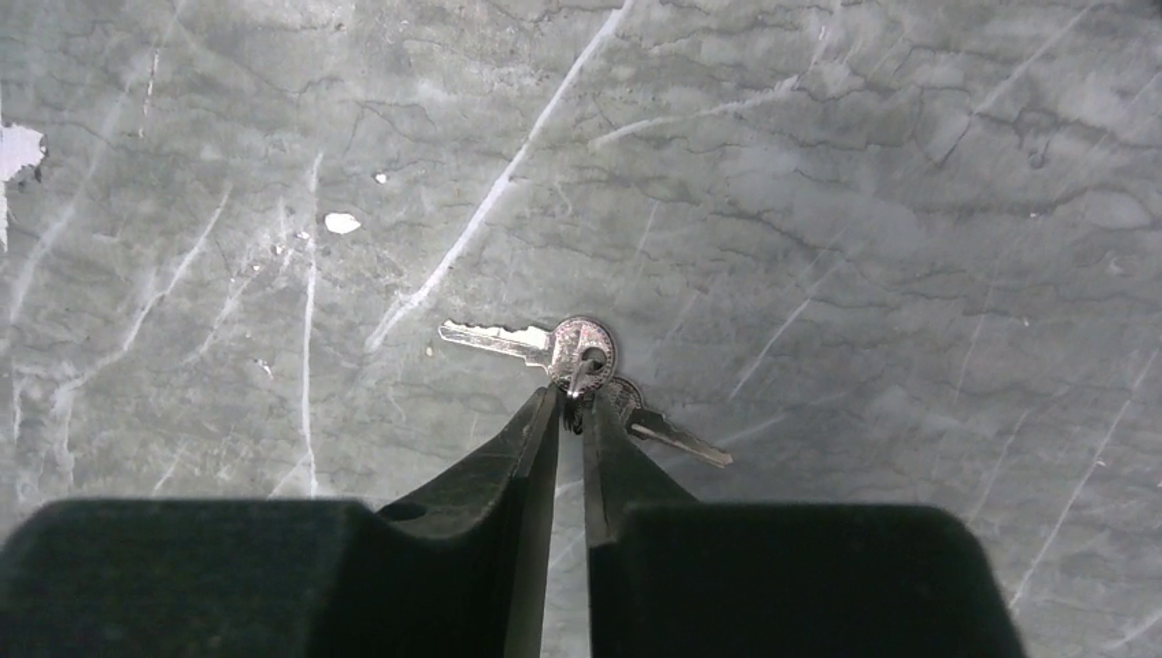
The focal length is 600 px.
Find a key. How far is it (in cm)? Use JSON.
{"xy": [647, 425], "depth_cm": 15.6}
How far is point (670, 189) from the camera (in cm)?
13.7
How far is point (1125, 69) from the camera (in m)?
0.124
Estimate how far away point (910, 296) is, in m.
0.142
